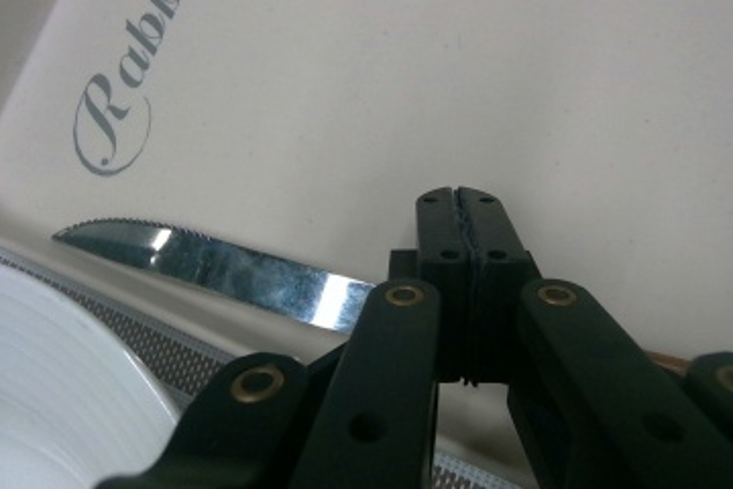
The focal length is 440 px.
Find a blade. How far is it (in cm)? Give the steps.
Location: (216, 267)
Edge pixels: (205, 286), (219, 239)
Apparent size = sqrt((219 - 205)^2 + (286 - 239)^2) = 49 px
Actual size: about 1.3 cm
Depth = focal length * actual size / apparent size = 440 * 1.3 / 49 = 11.7 cm
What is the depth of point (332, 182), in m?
0.121
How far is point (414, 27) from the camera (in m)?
0.125
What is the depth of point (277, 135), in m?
0.127
